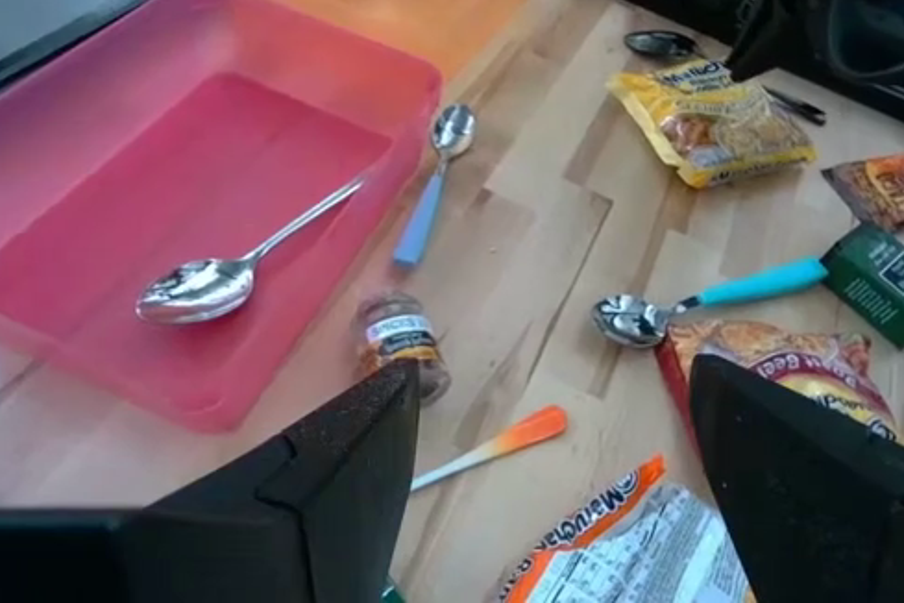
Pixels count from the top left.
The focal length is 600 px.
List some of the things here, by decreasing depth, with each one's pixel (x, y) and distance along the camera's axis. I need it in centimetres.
1. black spoon: [659, 45]; 56.6 cm
2. snack bag: [714, 130]; 45.7 cm
3. metal spoon: [452, 134]; 43.5 cm
4. metal spoon: [631, 320]; 36.0 cm
5. snack bag: [830, 369]; 33.7 cm
6. orange handled utensil: [551, 420]; 32.8 cm
7. metal spoon: [195, 291]; 30.6 cm
8. small glass jar: [392, 324]; 30.3 cm
9. snack bag: [644, 537]; 26.7 cm

